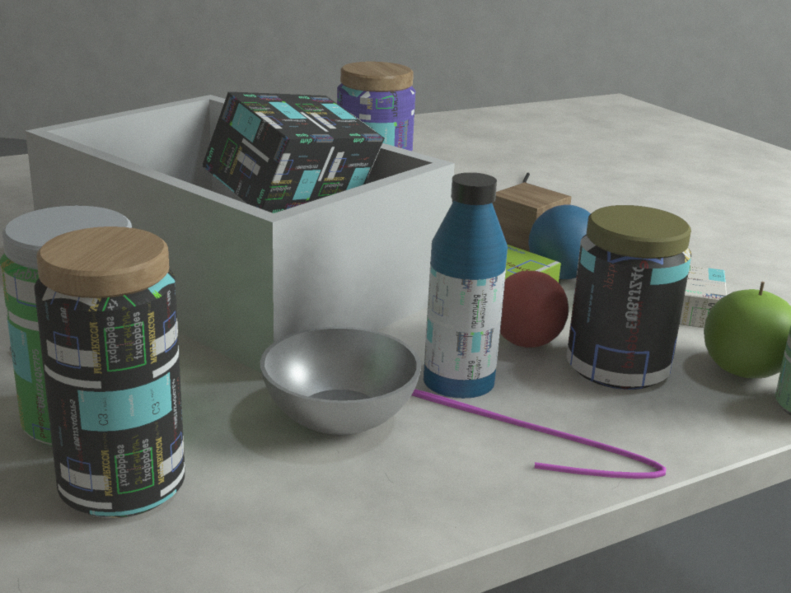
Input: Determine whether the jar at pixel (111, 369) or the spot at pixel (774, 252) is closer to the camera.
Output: the jar at pixel (111, 369)
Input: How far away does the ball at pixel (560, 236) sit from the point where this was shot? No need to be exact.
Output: about 35 in
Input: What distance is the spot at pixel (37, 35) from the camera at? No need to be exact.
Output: about 138 in
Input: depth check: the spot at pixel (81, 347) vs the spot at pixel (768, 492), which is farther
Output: the spot at pixel (768, 492)
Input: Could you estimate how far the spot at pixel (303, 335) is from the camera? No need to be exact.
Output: about 28 in
